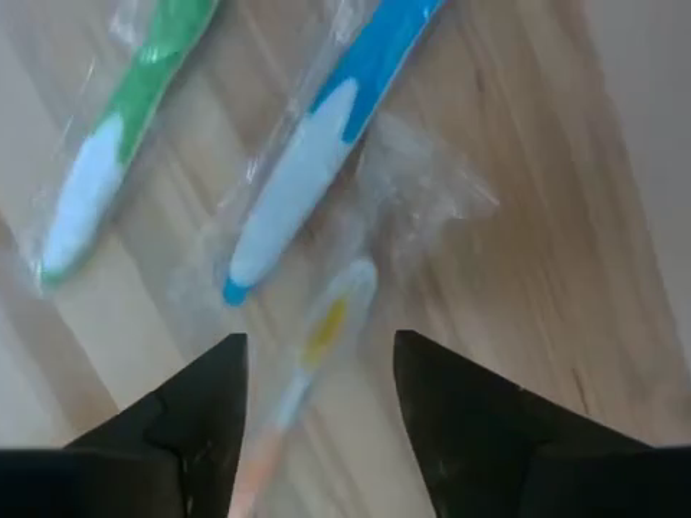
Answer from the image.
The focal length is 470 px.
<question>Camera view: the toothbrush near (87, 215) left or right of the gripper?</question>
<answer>Left</answer>
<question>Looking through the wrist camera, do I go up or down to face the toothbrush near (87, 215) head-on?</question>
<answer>Up</answer>
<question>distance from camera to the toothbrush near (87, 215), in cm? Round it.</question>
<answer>Around 14 cm</answer>
